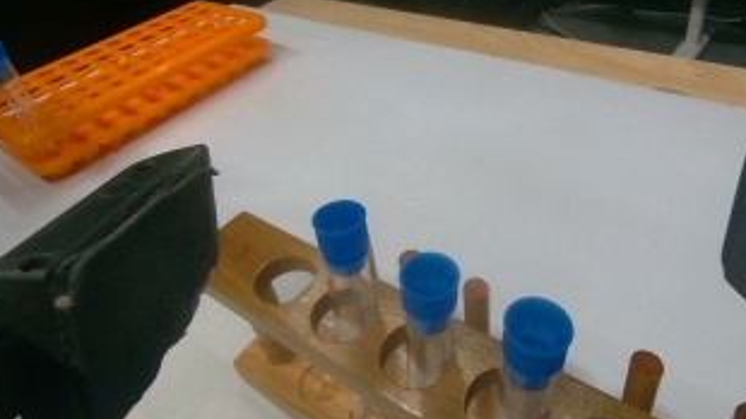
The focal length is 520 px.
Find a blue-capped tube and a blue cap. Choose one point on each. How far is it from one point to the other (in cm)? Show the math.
Blue-capped tube: at (429, 275), depth ≈ 14.0 cm
Blue cap: at (537, 323), depth ≈ 12.6 cm
Gap across the image ≈ 2.7 cm
Depth gap = 14.0 − 12.6 = 1.4 cm
Distance = √(gap across the image² + depth gap²) = √(2.7² + 1.4²) = 3.0 cm
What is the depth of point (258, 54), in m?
0.525
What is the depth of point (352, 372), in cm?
15.9
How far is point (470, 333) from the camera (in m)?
0.165
